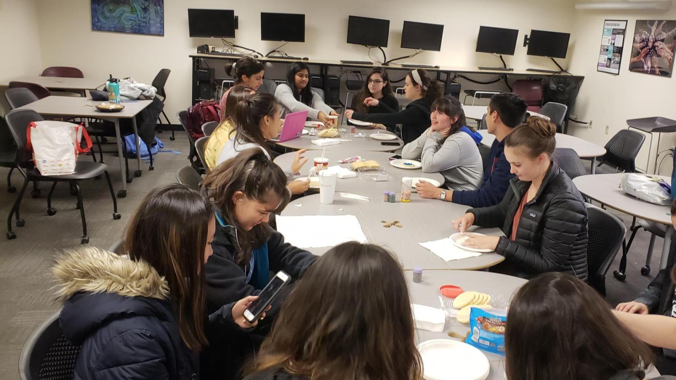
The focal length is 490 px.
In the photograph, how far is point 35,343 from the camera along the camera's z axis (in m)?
1.17

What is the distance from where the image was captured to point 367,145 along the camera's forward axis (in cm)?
419

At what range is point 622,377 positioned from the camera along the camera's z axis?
1.01 m

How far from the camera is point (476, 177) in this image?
10.9 feet

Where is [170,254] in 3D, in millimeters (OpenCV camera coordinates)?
(-424, 165, 1247)

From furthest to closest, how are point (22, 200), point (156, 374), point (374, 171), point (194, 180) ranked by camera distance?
1. point (22, 200)
2. point (374, 171)
3. point (194, 180)
4. point (156, 374)

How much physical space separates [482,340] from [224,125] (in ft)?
7.19

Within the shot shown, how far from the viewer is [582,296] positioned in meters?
1.04

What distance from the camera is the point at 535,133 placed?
2176mm

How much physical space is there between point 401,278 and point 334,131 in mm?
3465

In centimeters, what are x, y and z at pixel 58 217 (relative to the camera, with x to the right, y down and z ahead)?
(-239, 23, 420)

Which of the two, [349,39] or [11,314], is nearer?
[11,314]

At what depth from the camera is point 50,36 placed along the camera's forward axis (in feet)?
24.0

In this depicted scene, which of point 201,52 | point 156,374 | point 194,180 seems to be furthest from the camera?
point 201,52

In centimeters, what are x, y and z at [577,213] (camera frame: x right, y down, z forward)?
(102, 10, 209)

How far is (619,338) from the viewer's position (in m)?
1.02

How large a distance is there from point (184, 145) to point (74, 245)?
345 cm

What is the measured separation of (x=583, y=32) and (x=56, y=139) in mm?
8016

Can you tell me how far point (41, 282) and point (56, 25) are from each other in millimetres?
5561

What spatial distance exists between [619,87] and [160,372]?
7825mm

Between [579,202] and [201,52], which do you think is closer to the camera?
[579,202]

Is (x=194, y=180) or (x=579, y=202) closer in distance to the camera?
(x=579, y=202)

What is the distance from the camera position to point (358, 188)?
2959 mm
